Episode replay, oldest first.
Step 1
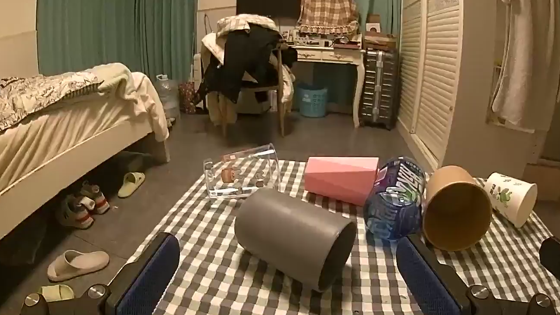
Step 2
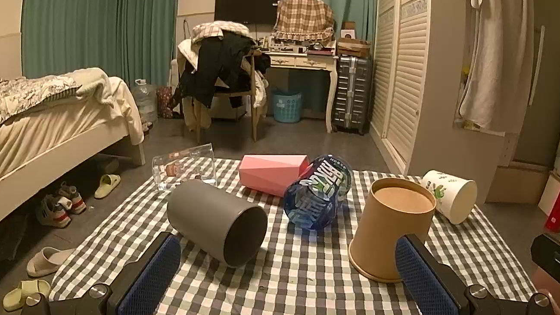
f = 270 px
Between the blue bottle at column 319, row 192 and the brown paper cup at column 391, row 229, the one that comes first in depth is the brown paper cup.
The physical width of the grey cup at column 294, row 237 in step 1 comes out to 66 mm.
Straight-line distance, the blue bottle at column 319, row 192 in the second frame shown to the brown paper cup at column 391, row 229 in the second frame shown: 97 mm.
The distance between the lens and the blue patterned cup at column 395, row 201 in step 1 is 260 mm.
